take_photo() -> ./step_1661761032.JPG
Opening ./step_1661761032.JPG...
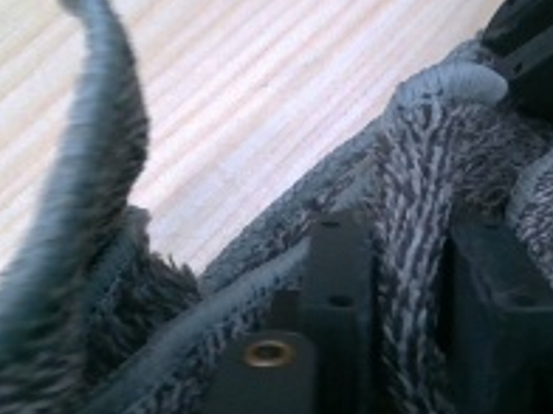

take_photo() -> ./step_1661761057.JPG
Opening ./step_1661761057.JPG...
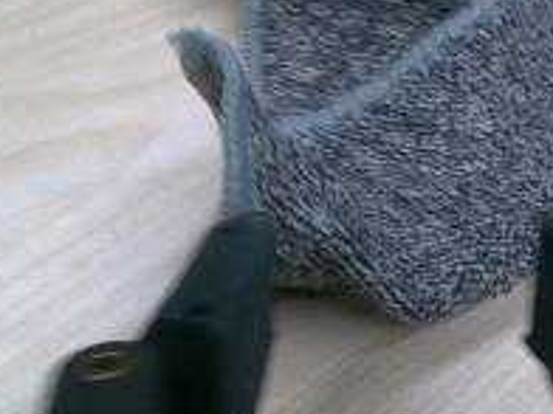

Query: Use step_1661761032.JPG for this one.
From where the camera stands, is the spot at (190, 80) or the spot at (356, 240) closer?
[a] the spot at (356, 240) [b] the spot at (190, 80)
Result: a
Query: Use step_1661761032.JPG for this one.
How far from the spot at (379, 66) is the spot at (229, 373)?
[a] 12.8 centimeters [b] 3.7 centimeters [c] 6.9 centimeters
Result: a
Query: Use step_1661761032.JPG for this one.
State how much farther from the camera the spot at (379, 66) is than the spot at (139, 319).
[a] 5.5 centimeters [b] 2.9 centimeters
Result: a
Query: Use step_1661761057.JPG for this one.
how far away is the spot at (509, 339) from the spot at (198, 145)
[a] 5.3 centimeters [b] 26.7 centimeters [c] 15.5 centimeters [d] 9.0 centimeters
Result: d
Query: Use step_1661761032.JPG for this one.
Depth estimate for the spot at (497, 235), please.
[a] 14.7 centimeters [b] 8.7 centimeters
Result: b
